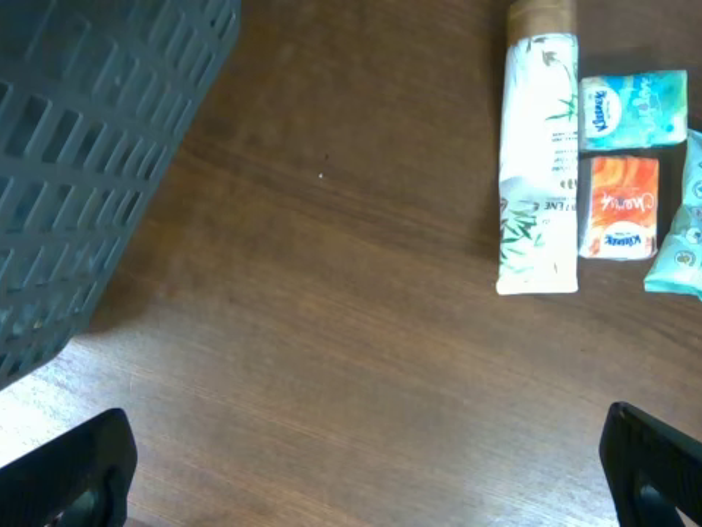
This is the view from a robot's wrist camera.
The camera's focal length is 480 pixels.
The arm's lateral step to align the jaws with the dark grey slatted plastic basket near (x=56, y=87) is 0.13 m to the left.
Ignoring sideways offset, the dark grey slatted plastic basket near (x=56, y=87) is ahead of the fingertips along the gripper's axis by 0.14 m.
